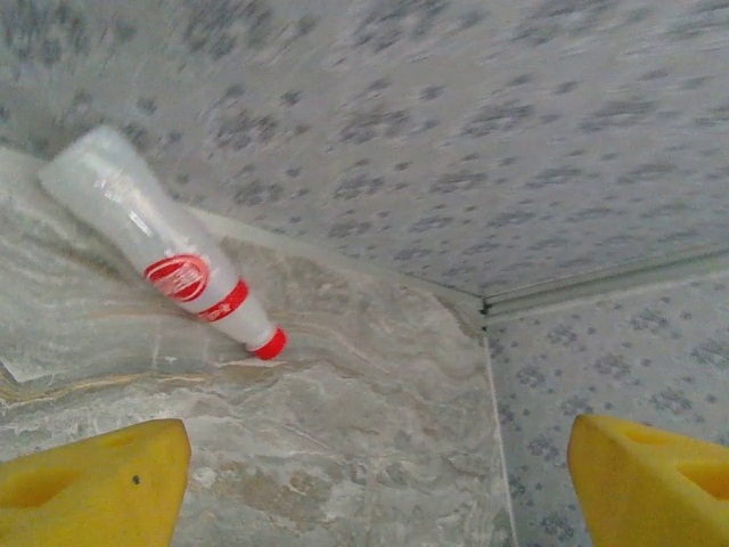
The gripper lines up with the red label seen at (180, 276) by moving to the left.
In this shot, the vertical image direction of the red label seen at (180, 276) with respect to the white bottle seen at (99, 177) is down.
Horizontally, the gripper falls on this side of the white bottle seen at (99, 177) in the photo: right
